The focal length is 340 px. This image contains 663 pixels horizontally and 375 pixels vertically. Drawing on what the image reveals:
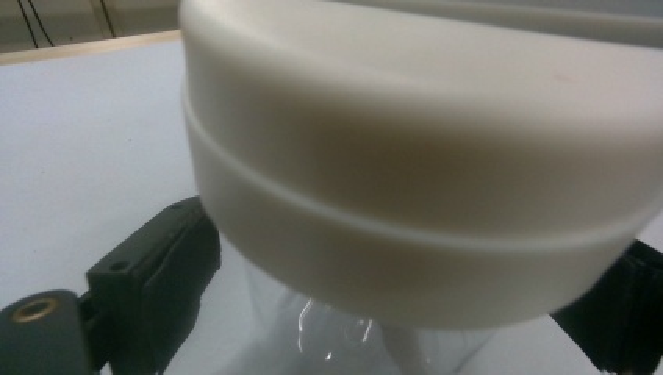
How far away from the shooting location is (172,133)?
22.8 centimetres

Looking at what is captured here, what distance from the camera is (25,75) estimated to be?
271mm

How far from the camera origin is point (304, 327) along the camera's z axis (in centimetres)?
13.4

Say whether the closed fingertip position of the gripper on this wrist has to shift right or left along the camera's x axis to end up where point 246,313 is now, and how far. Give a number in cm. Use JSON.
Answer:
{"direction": "left", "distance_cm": 4.4}

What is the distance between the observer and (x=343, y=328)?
0.440 feet

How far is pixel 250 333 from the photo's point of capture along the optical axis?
0.428ft

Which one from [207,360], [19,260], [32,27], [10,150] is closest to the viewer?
[207,360]

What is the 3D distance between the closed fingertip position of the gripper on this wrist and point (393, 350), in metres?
0.049

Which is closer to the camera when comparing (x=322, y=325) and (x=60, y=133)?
(x=322, y=325)

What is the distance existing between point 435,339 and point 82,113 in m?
0.267

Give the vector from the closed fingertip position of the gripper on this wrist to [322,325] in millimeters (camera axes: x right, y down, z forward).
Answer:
(-13, 48, 22)

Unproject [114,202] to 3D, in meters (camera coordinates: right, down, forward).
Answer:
(-0.114, 0.008, 0.177)

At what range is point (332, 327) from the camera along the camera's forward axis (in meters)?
0.135

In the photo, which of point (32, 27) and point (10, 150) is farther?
point (32, 27)

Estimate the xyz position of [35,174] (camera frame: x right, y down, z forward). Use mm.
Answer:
(-166, -8, 188)

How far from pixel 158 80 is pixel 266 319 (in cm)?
23.9

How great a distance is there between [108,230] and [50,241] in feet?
0.078

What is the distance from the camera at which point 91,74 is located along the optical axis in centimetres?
28.4

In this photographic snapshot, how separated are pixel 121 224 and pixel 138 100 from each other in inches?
5.17

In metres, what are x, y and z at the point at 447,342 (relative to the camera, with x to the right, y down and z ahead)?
(0.040, 0.054, 0.117)

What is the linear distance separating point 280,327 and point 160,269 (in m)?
0.081

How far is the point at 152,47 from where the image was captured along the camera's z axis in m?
0.337

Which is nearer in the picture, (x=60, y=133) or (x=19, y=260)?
(x=19, y=260)

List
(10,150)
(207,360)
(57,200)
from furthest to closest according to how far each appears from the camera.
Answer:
(10,150) > (57,200) > (207,360)

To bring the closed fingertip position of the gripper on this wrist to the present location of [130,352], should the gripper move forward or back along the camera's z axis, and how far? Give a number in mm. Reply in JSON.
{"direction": "back", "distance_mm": 55}

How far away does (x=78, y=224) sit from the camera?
164mm

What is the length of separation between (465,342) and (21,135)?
0.908 feet
